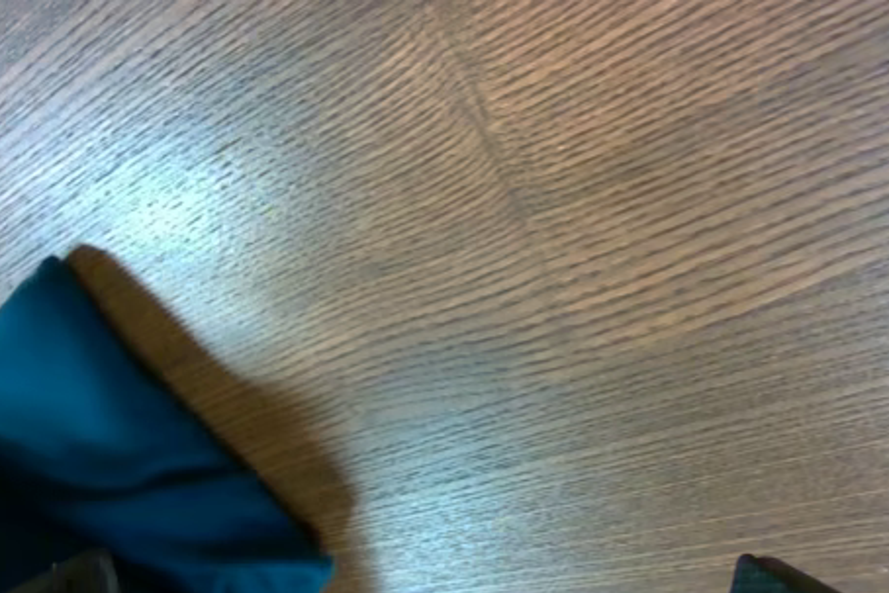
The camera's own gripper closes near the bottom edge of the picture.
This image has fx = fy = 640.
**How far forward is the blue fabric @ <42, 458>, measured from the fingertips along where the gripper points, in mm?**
Roughly 116 millimetres ahead of the tips.

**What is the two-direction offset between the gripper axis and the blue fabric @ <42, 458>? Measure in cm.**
Move the gripper 14.3 centimetres to the left and 5.8 centimetres down.

